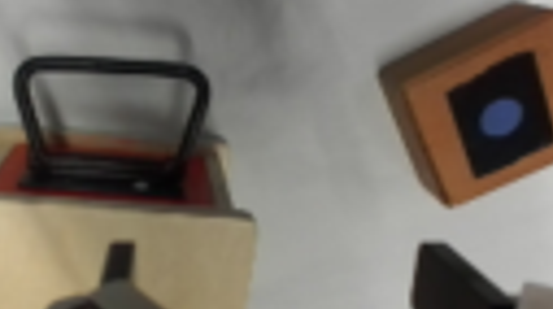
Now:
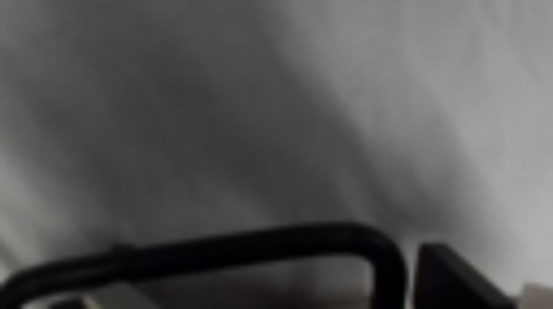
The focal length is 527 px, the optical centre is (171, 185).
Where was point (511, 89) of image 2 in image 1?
[293, 33]
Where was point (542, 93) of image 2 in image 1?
[307, 39]
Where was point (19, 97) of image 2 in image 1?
out of view
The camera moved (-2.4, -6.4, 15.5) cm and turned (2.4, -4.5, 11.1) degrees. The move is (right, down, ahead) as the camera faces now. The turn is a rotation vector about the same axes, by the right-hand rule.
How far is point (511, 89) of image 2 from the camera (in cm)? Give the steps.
Same point in image 1: (293, 33)
Lens distortion: small
Corrected for the turn = (293, 33) rotated by (-2.4, 4.5, -11.1) degrees = (306, 29)
Disparity in x = 306 - 511 = -205 px
Pixels from centre = 306 - 171 = 135 px
Depth = (focal length × move right - pixels from centre × move ahead) / disparity = (527 × (-2.4) - 135 × 15.5) / (-205) = (-1264.8 - 2092.5) / (-205) = -3357.3 / (-205) = 16.4 cm
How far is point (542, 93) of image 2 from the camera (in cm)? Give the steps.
Same point in image 1: (307, 39)
Lens distortion: small
Corrected for the turn = (307, 39) rotated by (-2.4, 4.5, -11.1) degrees = (321, 32)
Disparity in x = 321 - 542 = -221 px
Pixels from centre = 321 - 171 = 150 px
Depth = (focal length × move right - pixels from centre × move ahead) / disparity = (527 × (-2.4) - 150 × 15.5) / (-221) = (-1264.8 - 2325) / (-221) = -3589.8 / (-221) = 16.2 cm
